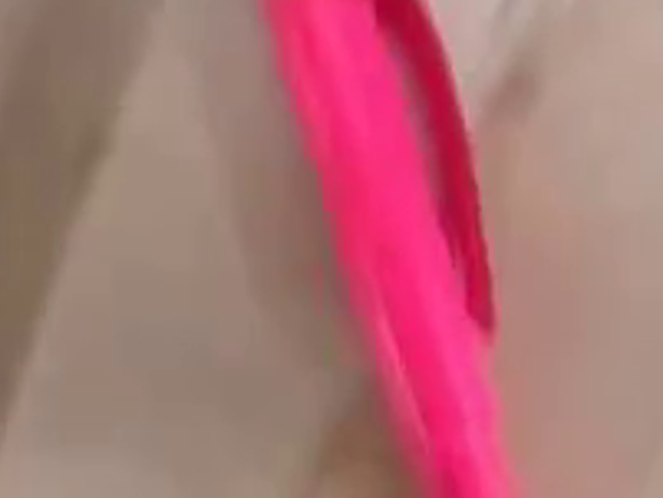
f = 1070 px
The z-distance from the camera to the spot at pixel (54, 54) is 126 mm.
The bright pink pen located at (404, 219) is at a depth of 116 mm.
Looking through the camera, the spot at pixel (37, 347) is about 125 mm away.
From the lens, the spot at pixel (496, 212) is about 124 mm away.
The spot at pixel (555, 404) appears at a camera distance of 123 mm.
The spot at pixel (413, 384) appears at a camera distance of 115 mm.
